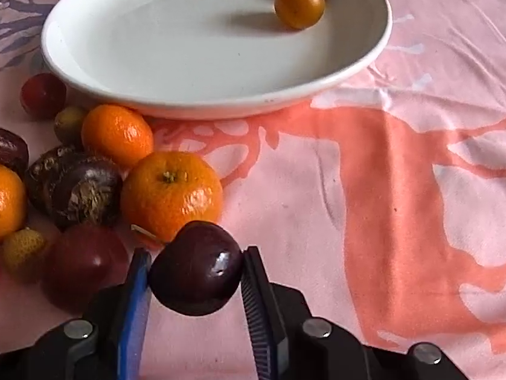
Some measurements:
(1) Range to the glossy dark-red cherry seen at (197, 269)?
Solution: 10.7 centimeters
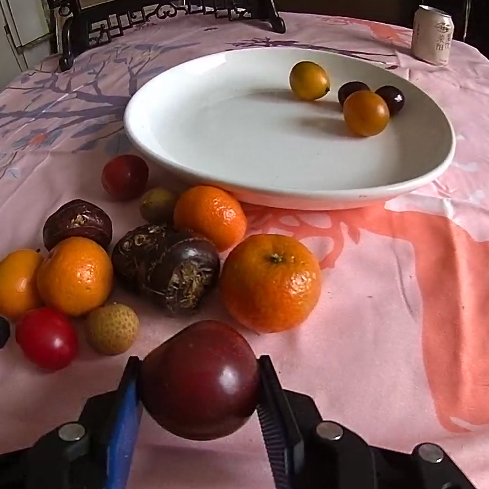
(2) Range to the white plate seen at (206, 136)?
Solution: 25.3 centimeters
